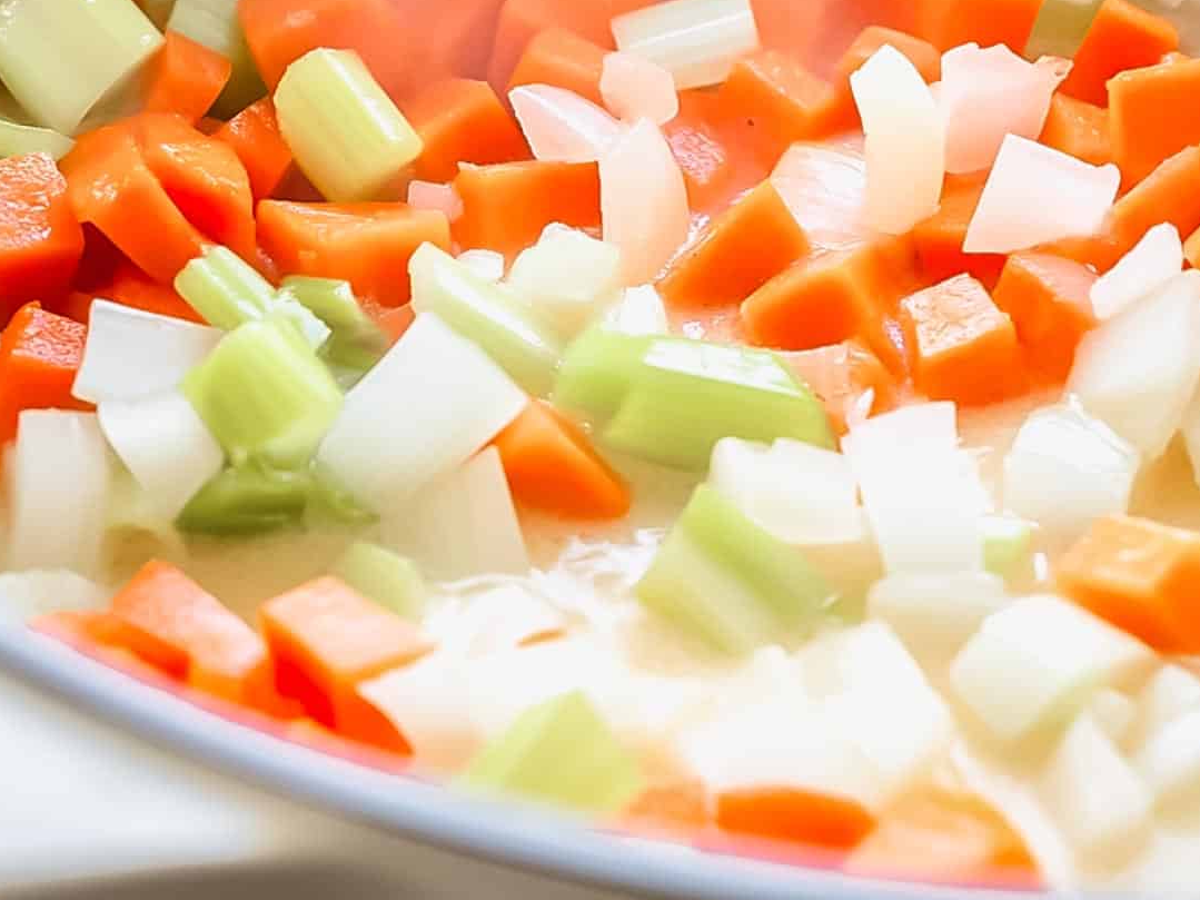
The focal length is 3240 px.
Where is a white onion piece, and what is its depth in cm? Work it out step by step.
Pixel: (1042, 664)
Edges: (951, 688), (1144, 643)
Size in the image = √((1144 − 951)² + (688 − 643)²) = 198 px
True size ≈ 1.4 cm
Depth = focal length × true size / size in the image = 3240 × 1.4 / 198 = 22.9 cm
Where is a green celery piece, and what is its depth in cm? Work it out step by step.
Pixel: (711, 402)
Edges: (618, 406), (816, 398)
Size in the image = √((816 − 618)² + (406 − 398)²) = 198 px
True size ≈ 1.5 cm
Depth = focal length × true size / size in the image = 3240 × 1.5 / 198 = 24.5 cm
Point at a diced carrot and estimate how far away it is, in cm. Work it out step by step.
Pixel: (350, 243)
Edges: (257, 233), (448, 251)
Size in the image = √((448 − 257)² + (251 − 233)²) = 192 px
True size ≈ 1.6 cm
Depth = focal length × true size / size in the image = 3240 × 1.6 / 192 = 27.0 cm
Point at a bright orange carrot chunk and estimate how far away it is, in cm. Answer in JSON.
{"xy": [3, 234], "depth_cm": 25.9}
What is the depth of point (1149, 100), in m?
0.27
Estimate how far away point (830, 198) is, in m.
0.27
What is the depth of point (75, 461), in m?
0.24
